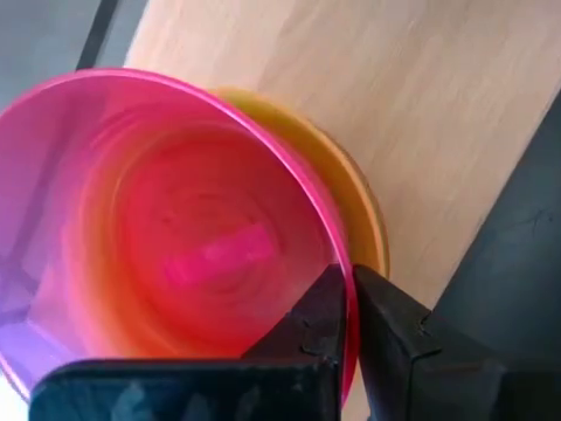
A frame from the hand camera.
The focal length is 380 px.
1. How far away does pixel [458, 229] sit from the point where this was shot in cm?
14.9 cm.
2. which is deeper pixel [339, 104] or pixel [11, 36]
Pixel [11, 36].
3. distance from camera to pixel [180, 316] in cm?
15.4 cm.
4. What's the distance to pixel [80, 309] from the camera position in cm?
14.8 cm.
